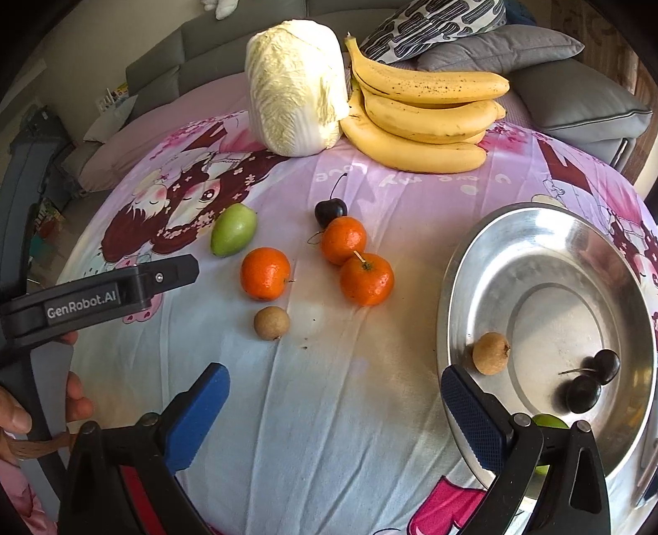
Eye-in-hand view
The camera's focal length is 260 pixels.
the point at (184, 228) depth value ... 270 mm.
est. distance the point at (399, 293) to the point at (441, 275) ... 36 mm.
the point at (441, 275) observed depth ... 178 mm.
